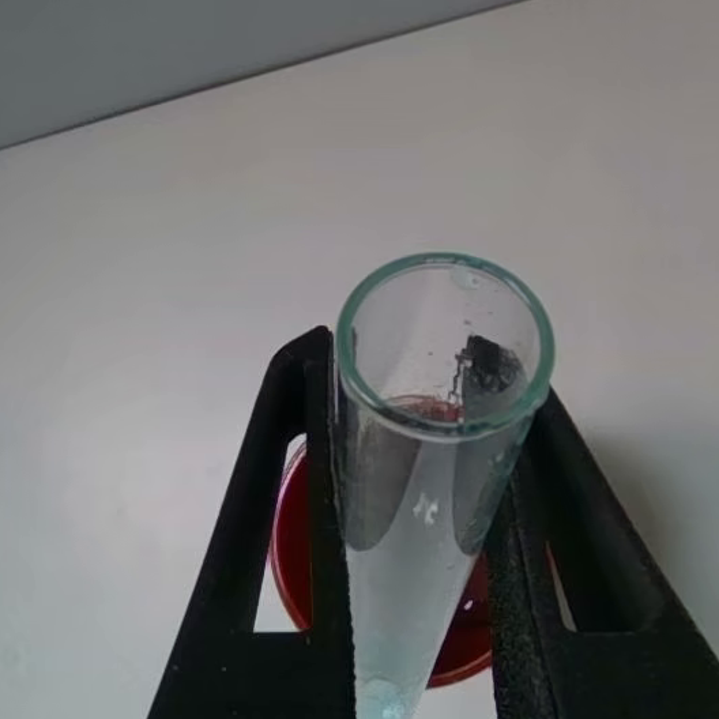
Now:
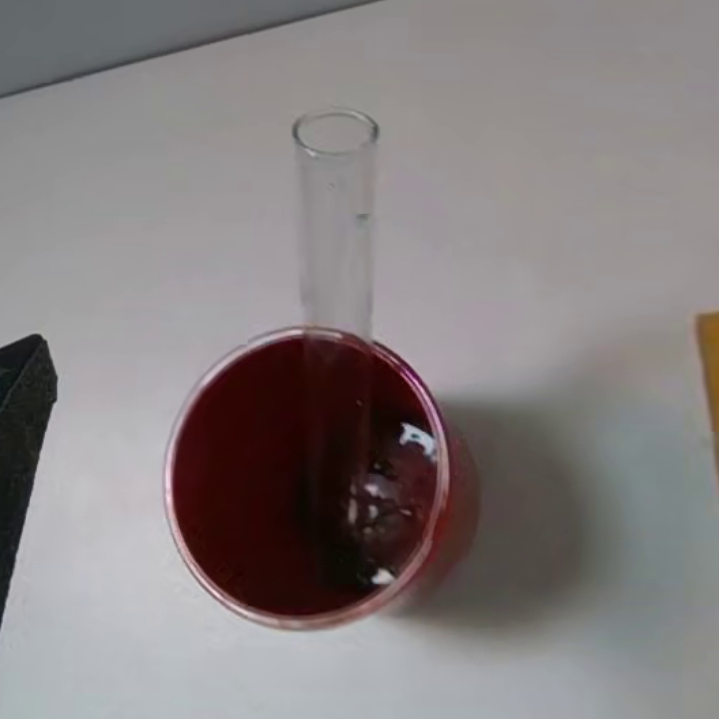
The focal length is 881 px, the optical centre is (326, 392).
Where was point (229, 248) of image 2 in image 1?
[300, 282]
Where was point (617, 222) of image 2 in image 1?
[692, 250]
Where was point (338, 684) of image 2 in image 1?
[431, 710]
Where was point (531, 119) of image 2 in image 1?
[600, 144]
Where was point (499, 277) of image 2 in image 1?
[573, 307]
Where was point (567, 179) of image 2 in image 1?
[639, 206]
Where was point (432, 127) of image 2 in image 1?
[499, 155]
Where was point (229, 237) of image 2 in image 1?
[300, 271]
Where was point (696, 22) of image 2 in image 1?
out of view
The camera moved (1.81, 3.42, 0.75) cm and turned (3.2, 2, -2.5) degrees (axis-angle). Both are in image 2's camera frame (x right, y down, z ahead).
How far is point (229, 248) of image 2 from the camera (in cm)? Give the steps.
Same point in image 1: (300, 282)
Lens distortion: small
Corrected for the turn = (300, 282) rotated by (-3.2, -2, 2.5) degrees = (273, 330)
Parallax in y = 330 - 248 = 82 px
Pixels from centre = 330 - 392 = -62 px
Depth = (focal length × move down - pixels from centre × move ahead) / parallax = (881 × 3.42 - (-62) × 0.75) / 82 = (3013.02 - (-46.5)) / 82 = 3059.52 / 82 = 37.3 cm
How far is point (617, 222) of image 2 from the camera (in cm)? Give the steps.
Same point in image 1: (692, 250)
Lens distortion: small
Corrected for the turn = (692, 250) rotated by (-3.2, -2, 2.5) degrees = (659, 317)
Parallax in y = 317 - 222 = 95 px
Pixels from centre = 317 - 392 = -75 px
Depth = (focal length × move down - pixels from centre × move ahead) / parallax = (881 × 3.42 - (-75) × 0.75) / 95 = (3013.02 - (-56.25)) / 95 = 3069.27 / 95 = 32.3 cm
